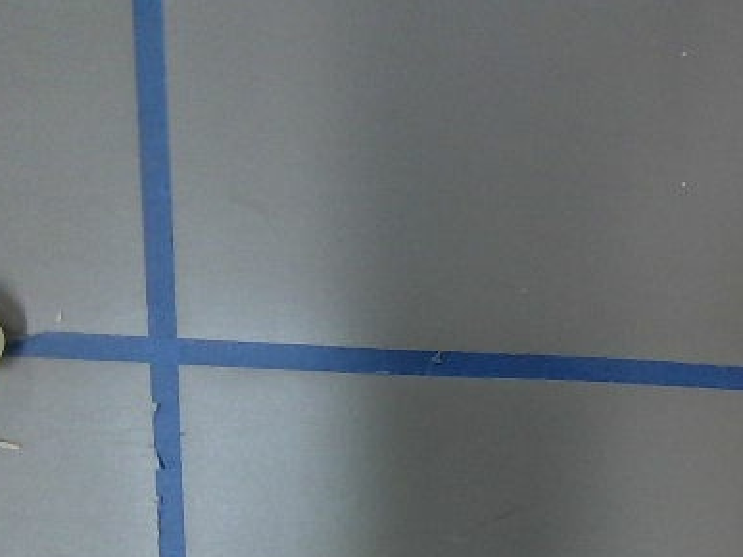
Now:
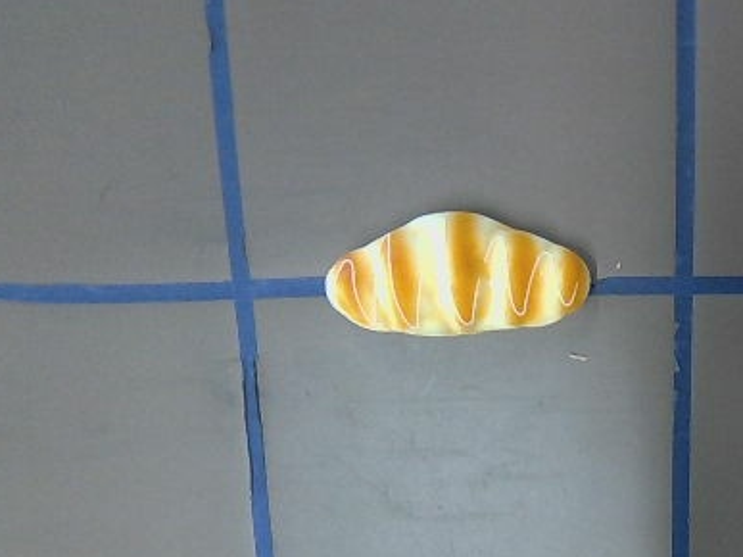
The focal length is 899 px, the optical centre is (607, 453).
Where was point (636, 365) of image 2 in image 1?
[97, 460]
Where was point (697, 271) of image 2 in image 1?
[183, 332]
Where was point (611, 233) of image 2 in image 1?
[43, 269]
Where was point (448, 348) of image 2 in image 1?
out of view
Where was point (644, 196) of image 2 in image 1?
[90, 218]
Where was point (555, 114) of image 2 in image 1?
out of view
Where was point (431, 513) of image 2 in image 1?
out of view
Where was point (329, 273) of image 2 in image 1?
out of view
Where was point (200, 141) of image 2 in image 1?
out of view
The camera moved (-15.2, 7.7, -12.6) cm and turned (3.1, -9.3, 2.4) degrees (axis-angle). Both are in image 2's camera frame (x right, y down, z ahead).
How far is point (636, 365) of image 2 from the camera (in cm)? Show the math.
Match in image 1: (97, 460)
Lens distortion: small
Corrected for the turn = (97, 460) rotated by (-3.1, 9.3, -2.4) degrees = (276, 523)
Shift in x = 276 - 636 = -360 px
Pixels from centre = 276 - 607 = -331 px
Depth = (focal length × move right - pixels from centre × move ahead) / shift = (899 × (-15.2) - (-331) × (-12.6)) / (-360) = (-13664.8 - 4170.6) / (-360) = -17835.4 / (-360) = 49.5 cm
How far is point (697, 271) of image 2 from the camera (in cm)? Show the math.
Match in image 1: (183, 332)
Lens distortion: small
Corrected for the turn = (183, 332) rotated by (-3.1, 9.3, -2.4) degrees = (348, 401)
Shift in x = 348 - 697 = -349 px
Pixels from centre = 348 - 607 = -259 px
Depth = (focal length × move right - pixels from centre × move ahead) / shift = (899 × (-15.2) - (-259) × (-12.6)) / (-349) = (-13664.8 - 3263.4) / (-349) = -16928.2 / (-349) = 48.5 cm
